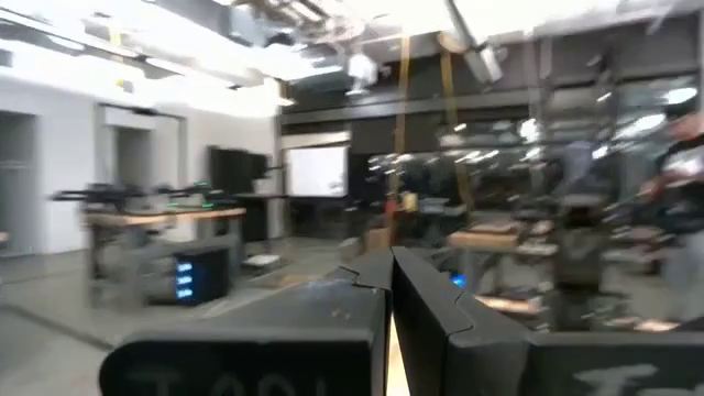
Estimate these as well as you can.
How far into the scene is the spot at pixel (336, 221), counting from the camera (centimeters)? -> 554
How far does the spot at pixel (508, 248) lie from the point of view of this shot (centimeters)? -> 203
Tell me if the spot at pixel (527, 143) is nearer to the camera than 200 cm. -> No.
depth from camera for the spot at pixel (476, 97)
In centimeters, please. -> 453
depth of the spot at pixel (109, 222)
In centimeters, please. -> 294
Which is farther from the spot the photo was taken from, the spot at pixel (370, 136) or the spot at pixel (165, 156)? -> spot at pixel (370, 136)
